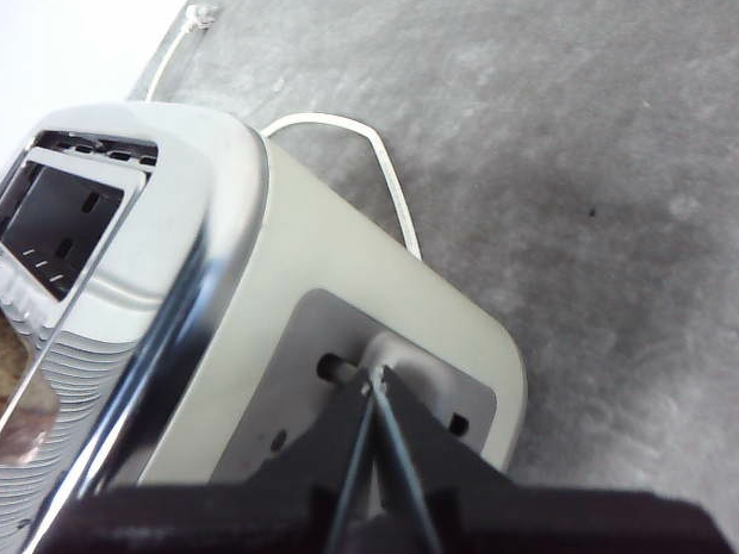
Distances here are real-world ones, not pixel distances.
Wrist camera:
Q1. If I drew a straight line from pixel (141, 248) to pixel (89, 436), how long would it be? No need to be exact. Reply in plain English.
A1. About 4 cm.

Q2. Pixel (128, 334) is how far from the camera? No need to be exact. Reply in plain English.
A2. The camera is 11 cm from pixel (128, 334).

Q3. What distance separates pixel (28, 160) from the camera? No need to be exact. Reply in plain English.
A3. I'd estimate 22 cm.

Q4. Can you tell how far pixel (649, 412) is from the camera? No need to be exact. Reply in plain English.
A4. The camera is 21 cm from pixel (649, 412).

